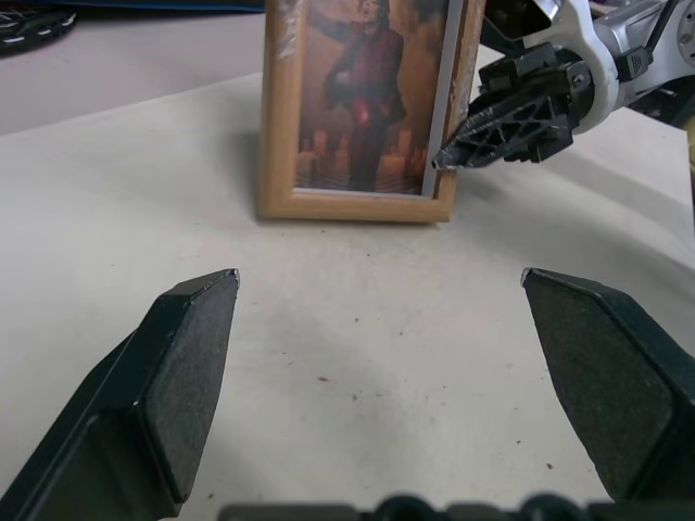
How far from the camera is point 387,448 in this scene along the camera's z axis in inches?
6.20

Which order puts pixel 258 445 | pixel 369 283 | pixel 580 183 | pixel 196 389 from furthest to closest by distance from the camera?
1. pixel 580 183
2. pixel 369 283
3. pixel 258 445
4. pixel 196 389

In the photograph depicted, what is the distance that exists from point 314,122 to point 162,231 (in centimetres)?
9.6

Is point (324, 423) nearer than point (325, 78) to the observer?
Yes

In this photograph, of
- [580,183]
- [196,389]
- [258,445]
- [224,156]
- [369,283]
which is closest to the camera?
[196,389]

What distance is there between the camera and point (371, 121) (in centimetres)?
23.4

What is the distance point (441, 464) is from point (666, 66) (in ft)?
0.891

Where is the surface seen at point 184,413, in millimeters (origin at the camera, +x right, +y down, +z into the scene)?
(-27, 25, 71)

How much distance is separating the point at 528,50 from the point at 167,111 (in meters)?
0.238

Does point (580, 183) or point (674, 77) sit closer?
point (674, 77)

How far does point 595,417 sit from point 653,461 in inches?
0.50

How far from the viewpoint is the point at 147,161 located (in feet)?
0.822

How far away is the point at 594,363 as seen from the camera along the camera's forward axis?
76mm

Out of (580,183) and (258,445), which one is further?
(580,183)

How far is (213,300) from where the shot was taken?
88 millimetres

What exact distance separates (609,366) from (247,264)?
167 millimetres

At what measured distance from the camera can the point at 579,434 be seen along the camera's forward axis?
80 millimetres

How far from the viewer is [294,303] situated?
0.199 m

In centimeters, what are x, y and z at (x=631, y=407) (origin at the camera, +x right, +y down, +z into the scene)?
(4.5, 2.3, 6.7)

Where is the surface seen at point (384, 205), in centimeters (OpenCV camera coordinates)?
(2.1, -3.2, 24.4)

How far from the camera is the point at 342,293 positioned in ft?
0.690

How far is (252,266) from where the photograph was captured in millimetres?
209

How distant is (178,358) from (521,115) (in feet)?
0.753
